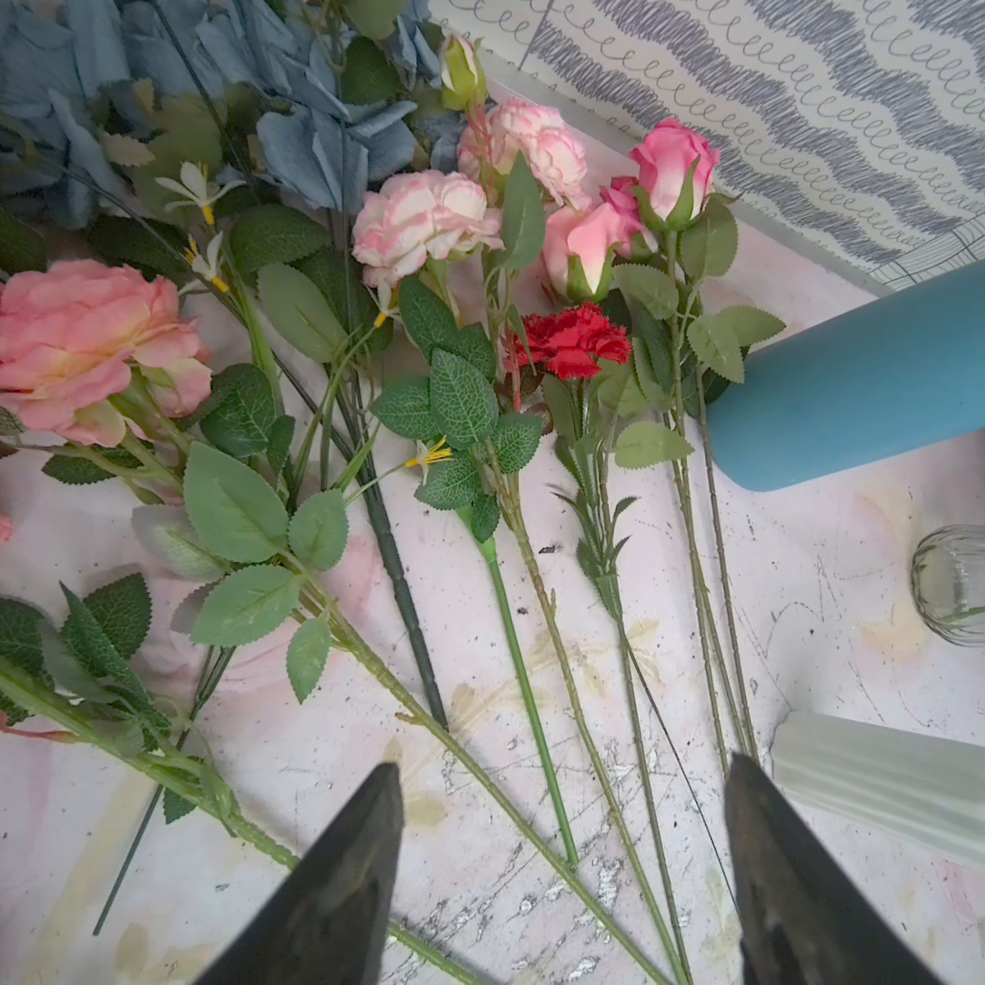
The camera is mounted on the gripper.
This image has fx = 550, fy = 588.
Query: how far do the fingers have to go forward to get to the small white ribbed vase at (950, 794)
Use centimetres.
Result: Approx. 13.0 cm.
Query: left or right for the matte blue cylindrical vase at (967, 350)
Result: Right, judging by the image.
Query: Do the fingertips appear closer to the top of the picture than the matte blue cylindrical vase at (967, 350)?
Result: No.
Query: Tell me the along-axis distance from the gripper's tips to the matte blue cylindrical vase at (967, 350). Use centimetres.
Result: About 20.4 cm, forward only.
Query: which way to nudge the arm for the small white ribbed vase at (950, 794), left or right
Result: Right, I think.
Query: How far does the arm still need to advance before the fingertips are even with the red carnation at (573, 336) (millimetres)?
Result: The red carnation at (573, 336): 244 mm.
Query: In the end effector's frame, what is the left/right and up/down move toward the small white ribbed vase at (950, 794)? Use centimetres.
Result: It's 20.8 cm right and 18.8 cm down.
